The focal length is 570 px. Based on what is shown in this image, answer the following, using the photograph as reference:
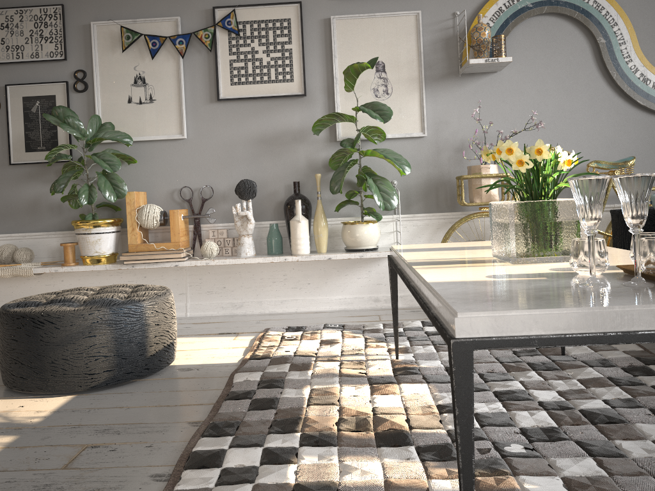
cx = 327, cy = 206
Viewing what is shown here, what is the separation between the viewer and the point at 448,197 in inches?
144

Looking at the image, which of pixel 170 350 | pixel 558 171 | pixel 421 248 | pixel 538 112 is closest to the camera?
pixel 558 171

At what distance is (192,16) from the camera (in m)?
3.69

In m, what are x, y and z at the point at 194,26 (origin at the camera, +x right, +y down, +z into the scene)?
(-0.87, -1.18, 3.69)

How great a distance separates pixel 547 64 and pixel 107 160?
280cm

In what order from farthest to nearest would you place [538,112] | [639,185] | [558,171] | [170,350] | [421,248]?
[538,112] → [170,350] → [421,248] → [558,171] → [639,185]

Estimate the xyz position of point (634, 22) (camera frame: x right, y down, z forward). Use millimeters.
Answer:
(1955, -1176, 3600)

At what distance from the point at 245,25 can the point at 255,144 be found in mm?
769

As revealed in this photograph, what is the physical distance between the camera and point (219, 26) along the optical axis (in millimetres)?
3665

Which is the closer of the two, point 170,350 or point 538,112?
point 170,350

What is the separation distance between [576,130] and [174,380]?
283cm

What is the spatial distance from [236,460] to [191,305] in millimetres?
2269

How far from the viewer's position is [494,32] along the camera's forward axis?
359 cm

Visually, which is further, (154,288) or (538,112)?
(538,112)

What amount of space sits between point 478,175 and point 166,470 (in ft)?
7.99

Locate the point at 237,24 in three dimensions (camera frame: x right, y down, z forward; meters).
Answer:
(-0.58, -1.17, 3.65)

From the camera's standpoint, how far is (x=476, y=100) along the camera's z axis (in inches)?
143

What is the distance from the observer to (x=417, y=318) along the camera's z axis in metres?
3.29

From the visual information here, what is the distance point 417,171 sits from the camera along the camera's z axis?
3.66 m

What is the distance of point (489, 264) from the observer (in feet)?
5.26

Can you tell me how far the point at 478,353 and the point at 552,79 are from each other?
2030 millimetres

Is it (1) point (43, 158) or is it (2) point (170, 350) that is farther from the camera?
(1) point (43, 158)

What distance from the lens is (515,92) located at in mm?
3629
